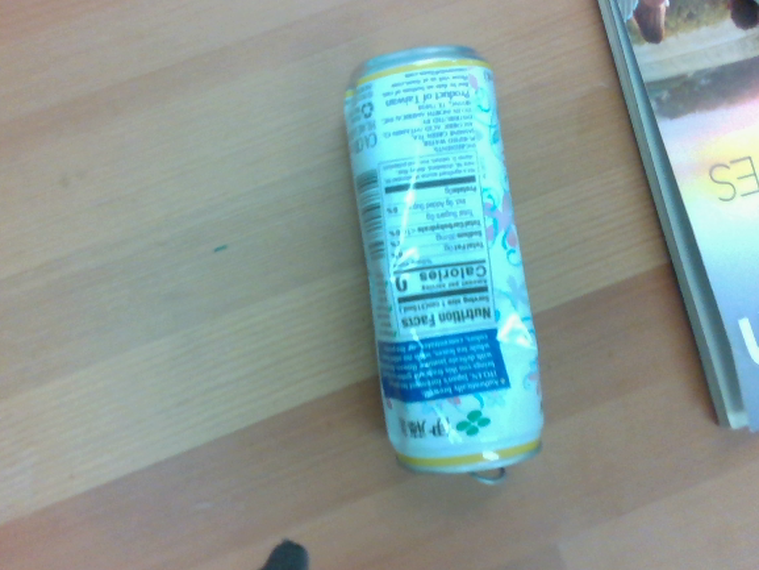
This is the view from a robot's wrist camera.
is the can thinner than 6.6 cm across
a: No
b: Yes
b
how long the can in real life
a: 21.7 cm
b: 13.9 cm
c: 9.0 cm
b
